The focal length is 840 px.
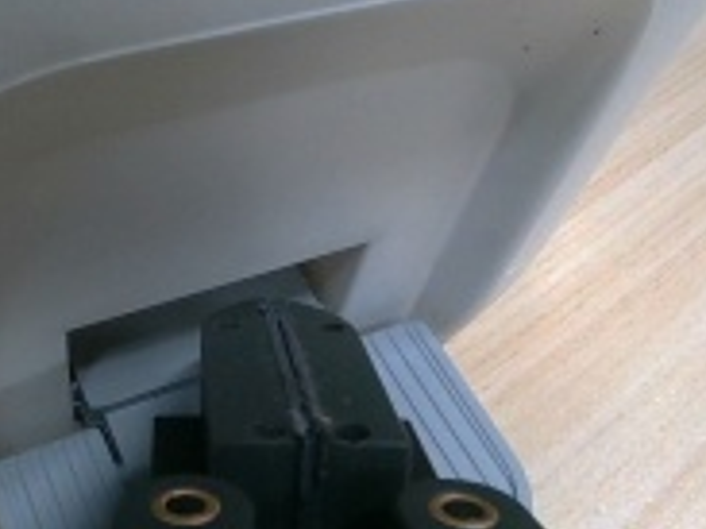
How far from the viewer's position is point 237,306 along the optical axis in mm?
99

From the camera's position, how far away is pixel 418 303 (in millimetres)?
129

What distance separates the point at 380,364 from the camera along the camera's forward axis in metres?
0.104

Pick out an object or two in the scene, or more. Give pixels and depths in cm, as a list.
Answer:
- grey ribbed pedal (449, 415): 9.9 cm

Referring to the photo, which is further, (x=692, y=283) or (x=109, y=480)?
(x=692, y=283)

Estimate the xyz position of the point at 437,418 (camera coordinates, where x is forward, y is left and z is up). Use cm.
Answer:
(9.9, -0.9, -1.8)

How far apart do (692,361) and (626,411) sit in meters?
0.018

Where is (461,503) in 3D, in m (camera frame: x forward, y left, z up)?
(0.074, -0.009, -0.021)

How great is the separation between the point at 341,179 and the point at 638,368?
7.9cm

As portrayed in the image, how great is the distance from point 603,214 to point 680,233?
1.5 cm

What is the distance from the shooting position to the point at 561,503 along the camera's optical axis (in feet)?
0.429

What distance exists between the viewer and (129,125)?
0.068 meters

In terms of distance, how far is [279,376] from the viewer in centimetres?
8.6

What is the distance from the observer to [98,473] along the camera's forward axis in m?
0.087

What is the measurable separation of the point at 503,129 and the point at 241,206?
1.34 inches

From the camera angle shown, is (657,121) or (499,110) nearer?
(499,110)

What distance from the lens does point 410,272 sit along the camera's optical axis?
0.116 m
